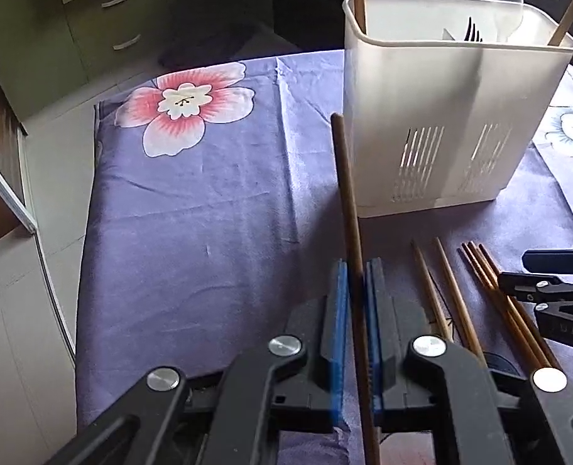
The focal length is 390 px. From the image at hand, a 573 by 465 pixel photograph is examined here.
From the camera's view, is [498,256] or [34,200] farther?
[34,200]

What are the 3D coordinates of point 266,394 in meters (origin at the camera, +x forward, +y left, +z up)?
(0.070, 0.005, -0.031)

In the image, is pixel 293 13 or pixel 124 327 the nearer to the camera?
pixel 124 327

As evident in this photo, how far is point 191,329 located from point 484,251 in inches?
8.86

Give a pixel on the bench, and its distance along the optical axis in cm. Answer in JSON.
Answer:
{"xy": [207, 218], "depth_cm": 31.4}

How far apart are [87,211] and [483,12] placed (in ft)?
4.47

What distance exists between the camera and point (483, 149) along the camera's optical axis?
9.36 inches

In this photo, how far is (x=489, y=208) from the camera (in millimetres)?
295

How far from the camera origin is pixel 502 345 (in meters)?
0.23

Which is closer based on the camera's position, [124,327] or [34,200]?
[124,327]

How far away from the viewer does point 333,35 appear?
1.34 m

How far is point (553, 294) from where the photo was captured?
0.591 ft

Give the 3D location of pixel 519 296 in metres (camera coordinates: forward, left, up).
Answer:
(0.213, -0.145, -0.046)

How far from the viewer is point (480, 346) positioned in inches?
9.21

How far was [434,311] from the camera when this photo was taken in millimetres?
251

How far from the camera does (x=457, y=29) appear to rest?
0.21 metres

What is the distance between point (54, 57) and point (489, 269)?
5.893ft

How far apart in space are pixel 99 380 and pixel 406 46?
29.0 cm
